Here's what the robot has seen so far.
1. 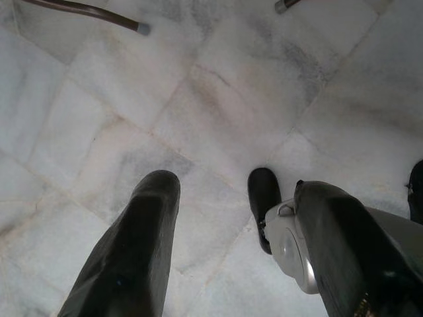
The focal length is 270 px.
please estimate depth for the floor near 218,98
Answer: 25.4 inches
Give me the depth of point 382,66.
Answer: 23.8 inches
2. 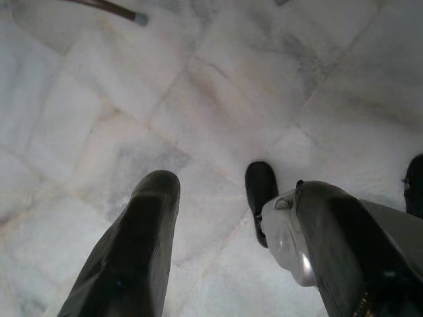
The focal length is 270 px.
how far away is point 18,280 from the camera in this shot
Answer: 28.3 inches
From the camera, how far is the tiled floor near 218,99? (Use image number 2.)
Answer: 25.1 inches
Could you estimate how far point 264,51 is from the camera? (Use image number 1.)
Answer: 24.9 inches
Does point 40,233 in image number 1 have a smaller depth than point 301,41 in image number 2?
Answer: No
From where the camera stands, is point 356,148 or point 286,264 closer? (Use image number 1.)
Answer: Point 286,264
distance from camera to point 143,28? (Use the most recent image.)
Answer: 25.7 inches
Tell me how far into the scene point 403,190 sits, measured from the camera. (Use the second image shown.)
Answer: 23.4 inches
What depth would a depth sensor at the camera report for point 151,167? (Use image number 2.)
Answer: 26.1 inches
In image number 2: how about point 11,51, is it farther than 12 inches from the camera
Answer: Yes
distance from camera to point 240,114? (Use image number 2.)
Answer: 24.9 inches
